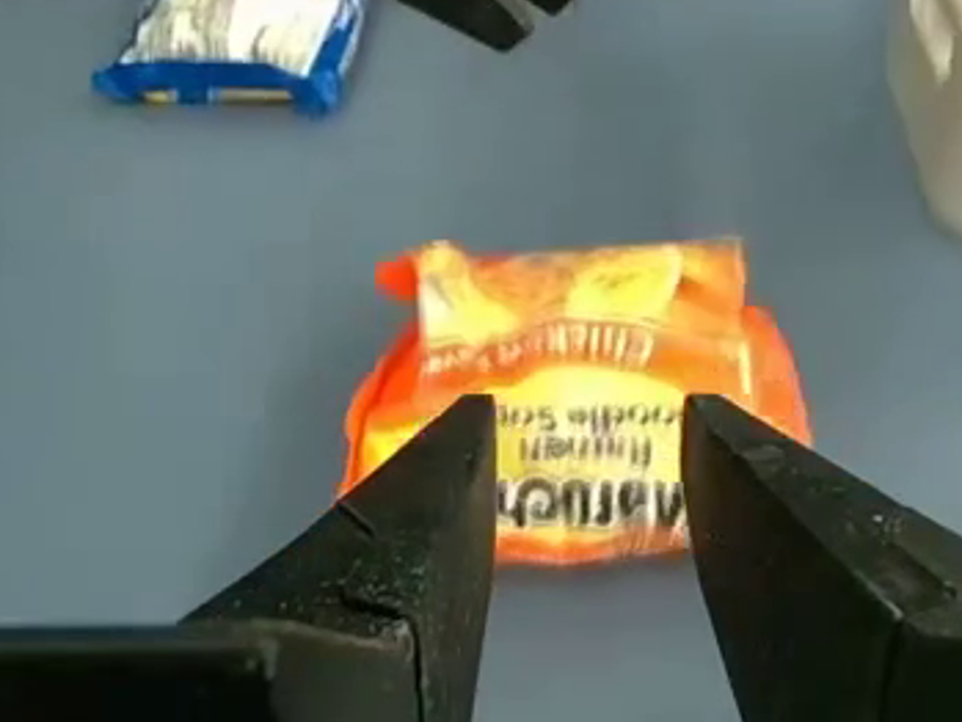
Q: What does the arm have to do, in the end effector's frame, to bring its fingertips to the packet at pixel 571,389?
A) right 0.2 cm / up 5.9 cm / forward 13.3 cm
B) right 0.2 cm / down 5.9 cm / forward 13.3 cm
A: B
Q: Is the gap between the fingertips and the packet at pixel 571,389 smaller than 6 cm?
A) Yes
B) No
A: B
